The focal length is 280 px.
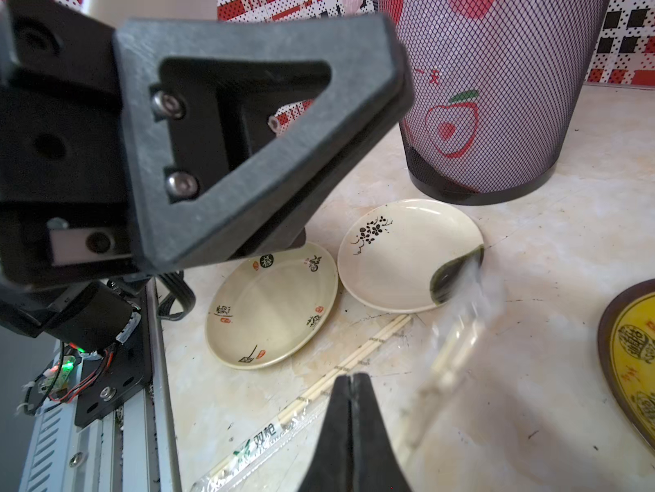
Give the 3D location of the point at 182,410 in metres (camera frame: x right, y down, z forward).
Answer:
(-0.135, 0.143, 0.271)

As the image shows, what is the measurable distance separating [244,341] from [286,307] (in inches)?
2.04

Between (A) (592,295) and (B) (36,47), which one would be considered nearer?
(B) (36,47)

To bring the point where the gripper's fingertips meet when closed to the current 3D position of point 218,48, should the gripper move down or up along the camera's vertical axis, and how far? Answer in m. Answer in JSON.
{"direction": "up", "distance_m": 0.101}

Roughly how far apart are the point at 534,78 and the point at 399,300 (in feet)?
0.724

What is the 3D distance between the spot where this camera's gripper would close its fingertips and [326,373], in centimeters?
16.0

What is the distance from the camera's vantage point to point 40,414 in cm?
32.1

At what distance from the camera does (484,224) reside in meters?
0.299

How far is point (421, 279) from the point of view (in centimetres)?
27.5

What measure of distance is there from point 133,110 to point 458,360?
0.799ft

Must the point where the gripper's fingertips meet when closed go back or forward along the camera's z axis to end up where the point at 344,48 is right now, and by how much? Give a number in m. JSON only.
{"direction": "back", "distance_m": 0.027}

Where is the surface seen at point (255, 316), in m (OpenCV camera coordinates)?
(-0.079, 0.073, 0.314)

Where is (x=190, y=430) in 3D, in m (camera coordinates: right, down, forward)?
(-0.119, 0.151, 0.255)

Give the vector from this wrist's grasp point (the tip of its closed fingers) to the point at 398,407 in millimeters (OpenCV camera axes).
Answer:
(46, 66, 113)

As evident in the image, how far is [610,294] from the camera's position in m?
0.209

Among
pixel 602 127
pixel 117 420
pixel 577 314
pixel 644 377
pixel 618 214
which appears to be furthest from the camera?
pixel 602 127

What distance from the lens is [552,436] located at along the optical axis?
0.553 feet

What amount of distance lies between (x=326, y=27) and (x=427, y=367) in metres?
0.224

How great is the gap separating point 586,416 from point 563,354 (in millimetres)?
39

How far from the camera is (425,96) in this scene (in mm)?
269

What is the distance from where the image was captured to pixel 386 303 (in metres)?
0.261

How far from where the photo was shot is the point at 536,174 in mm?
294

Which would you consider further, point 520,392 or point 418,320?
point 418,320

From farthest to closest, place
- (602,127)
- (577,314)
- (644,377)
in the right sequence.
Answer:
(602,127) > (577,314) > (644,377)

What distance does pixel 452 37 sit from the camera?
21.9 centimetres

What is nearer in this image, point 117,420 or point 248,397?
point 248,397

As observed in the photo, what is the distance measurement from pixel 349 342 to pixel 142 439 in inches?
7.98
